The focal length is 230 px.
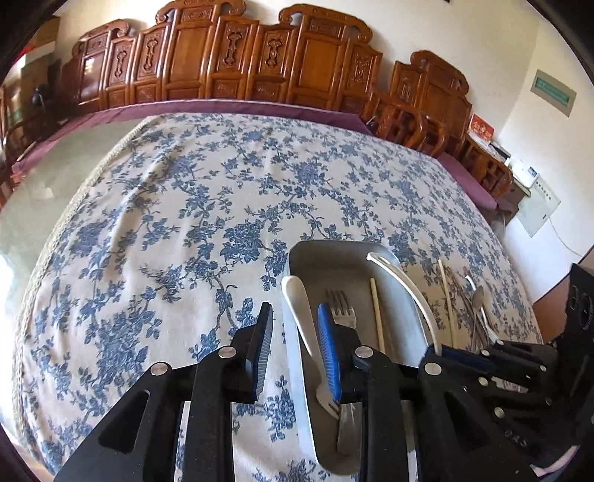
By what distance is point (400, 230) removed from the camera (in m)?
0.35

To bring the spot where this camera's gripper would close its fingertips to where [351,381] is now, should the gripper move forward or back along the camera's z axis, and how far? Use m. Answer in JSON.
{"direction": "back", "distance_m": 0.060}

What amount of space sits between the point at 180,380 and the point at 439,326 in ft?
0.99

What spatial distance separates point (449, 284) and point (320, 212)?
23.7 cm

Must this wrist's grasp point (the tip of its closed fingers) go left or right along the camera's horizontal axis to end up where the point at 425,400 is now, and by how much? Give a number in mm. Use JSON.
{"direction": "right", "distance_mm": 42}

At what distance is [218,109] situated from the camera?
0.82m

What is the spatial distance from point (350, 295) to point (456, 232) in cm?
33.8

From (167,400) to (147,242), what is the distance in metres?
0.24

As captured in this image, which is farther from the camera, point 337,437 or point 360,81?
point 360,81

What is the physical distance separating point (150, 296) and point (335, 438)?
0.23 metres

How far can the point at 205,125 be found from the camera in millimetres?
440

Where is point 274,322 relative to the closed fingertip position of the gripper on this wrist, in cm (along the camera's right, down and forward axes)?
(-2.2, 3.4, 8.6)

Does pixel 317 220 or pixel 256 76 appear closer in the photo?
pixel 317 220

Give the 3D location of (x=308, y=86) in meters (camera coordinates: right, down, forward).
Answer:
(0.065, -0.889, 0.991)

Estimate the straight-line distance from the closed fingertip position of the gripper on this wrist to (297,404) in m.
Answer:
0.09

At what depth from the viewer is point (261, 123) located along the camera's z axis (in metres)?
0.52

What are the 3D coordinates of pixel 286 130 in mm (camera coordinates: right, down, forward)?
(-25, -303, 509)

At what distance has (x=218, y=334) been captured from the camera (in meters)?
0.20

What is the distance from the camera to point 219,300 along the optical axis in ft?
0.71

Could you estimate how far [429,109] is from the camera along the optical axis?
1.08 m

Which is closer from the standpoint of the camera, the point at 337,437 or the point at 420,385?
the point at 420,385

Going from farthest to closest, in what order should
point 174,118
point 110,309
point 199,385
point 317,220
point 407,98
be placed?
point 407,98, point 174,118, point 317,220, point 110,309, point 199,385

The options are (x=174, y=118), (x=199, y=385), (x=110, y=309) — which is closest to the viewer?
(x=199, y=385)

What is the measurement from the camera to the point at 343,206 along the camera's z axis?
356 mm

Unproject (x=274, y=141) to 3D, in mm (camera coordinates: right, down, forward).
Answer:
(-48, -241, 456)

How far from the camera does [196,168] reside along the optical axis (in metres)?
0.35

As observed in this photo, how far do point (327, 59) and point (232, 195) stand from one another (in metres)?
1.14
